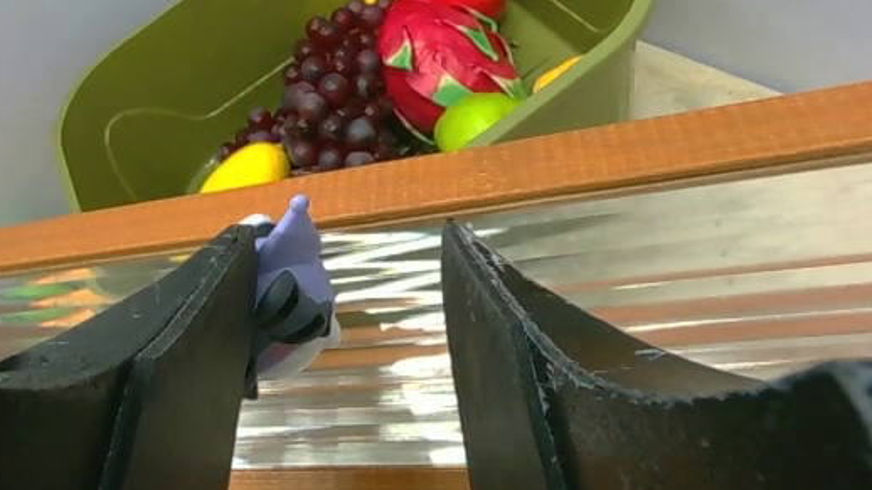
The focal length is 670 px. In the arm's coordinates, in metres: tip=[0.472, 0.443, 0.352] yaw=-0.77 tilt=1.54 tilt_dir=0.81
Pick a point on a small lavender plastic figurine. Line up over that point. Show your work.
Small lavender plastic figurine: at (295, 293)
Going straight down, the gripper lands at: (398, 308)
Gap right in the picture ≈ -0.012 m
Gap up in the picture ≈ -0.013 m, after correcting for the viewing angle (in raw pixels, the point is above the landing spot)
Picture right, in the arm's axes = (cos(yaw), sin(yaw)) = (cos(-0.77), sin(-0.77)) = (0.718, -0.696)
Picture up, in the arm's axes = (-sin(yaw), cos(yaw)) = (0.696, 0.718)
Move = gap right · picture right + gap up · picture up = -0.012 · (0.718, -0.696) + (-0.013) · (0.696, 0.718) = (-0.018, -0.001) m
New position = tip + move = (0.472, 0.443) + (-0.018, -0.001) = (0.454, 0.442) m
Length of the move = √((-0.018)² + (-0.001)²) = 0.018 m
Lined up before the move (within 0.02 m)? 0.018 < 0.02, so yes
